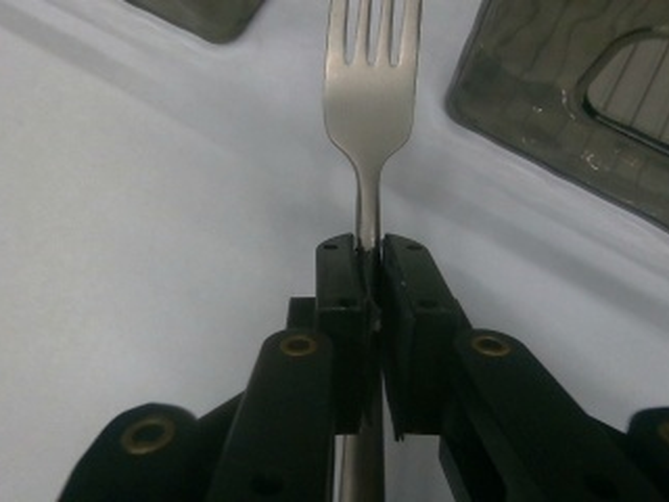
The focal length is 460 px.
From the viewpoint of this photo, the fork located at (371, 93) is 10.1 cm away.
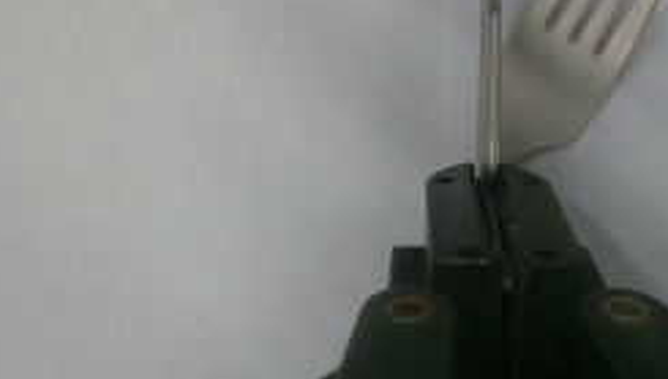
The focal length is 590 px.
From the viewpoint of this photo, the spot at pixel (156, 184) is 13.0 cm away.
